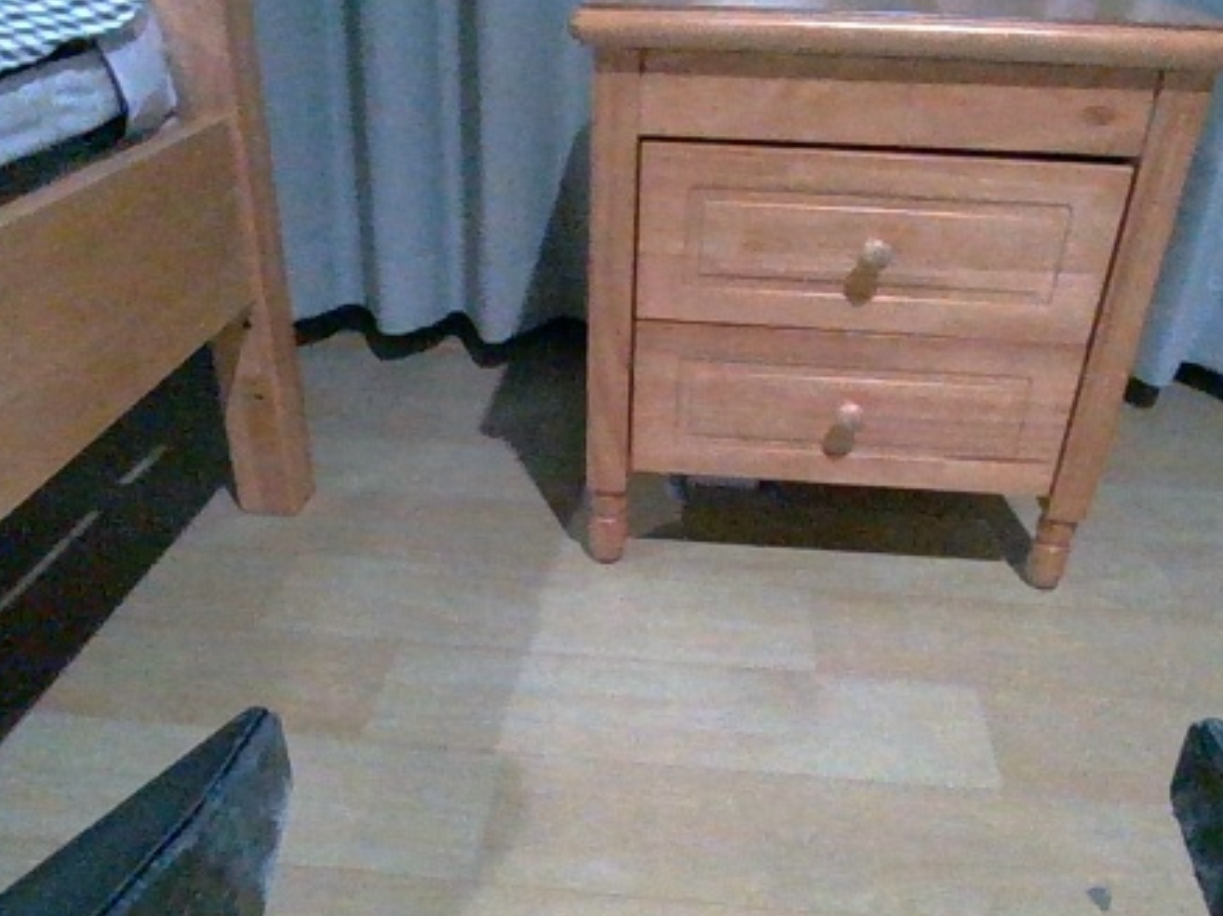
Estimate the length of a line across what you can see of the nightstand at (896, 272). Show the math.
True size ≈ 43.3 cm
Opposite edges: (592, 253), (1152, 289)
Size in pixels = √((1152 − 592)² + (289 − 253)²) = 561 px
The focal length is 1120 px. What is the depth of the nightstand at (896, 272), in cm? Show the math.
Depth = focal length × true size ÷ size in pixels = 1120 × 43.3 ÷ 561 = 86.4 cm
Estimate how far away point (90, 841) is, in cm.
7.9
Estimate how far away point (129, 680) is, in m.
0.88
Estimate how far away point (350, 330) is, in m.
1.49
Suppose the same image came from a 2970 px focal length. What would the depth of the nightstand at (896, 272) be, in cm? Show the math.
Depth = focal length × true size ÷ size in pixels = 2970 × 43.3 ÷ 561 = 229.2 cm
